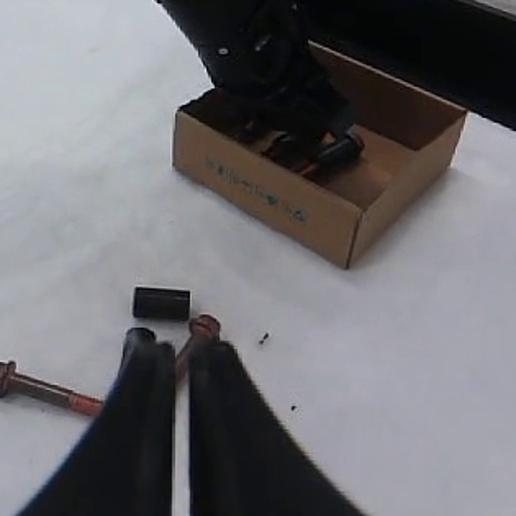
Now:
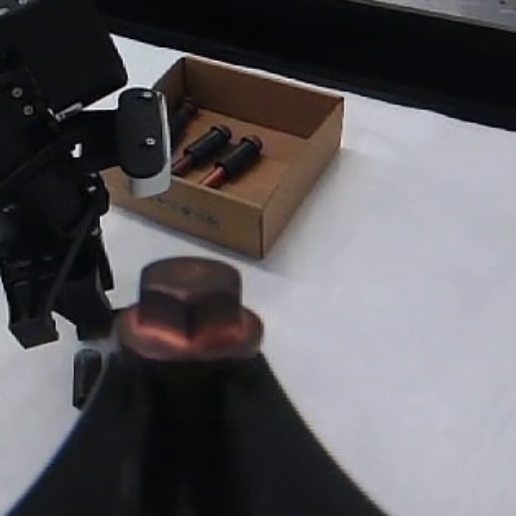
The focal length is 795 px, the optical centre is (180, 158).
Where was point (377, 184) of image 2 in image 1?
[486, 214]
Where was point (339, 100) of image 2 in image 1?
[461, 115]
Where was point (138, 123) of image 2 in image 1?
moved
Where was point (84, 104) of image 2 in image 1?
moved
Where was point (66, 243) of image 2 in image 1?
moved
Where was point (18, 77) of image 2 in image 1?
moved
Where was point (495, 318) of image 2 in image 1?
out of view
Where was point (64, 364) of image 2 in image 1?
[112, 339]
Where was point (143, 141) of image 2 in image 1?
moved
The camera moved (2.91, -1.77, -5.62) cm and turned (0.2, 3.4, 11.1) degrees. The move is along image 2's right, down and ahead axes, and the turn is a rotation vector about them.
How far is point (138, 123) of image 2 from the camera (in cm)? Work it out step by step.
Match in image 1: it moved, so can't triangulate
Depth ≈ 42.8 cm
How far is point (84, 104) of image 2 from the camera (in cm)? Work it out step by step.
Match in image 1: it moved, so can't triangulate
Depth ≈ 39.3 cm
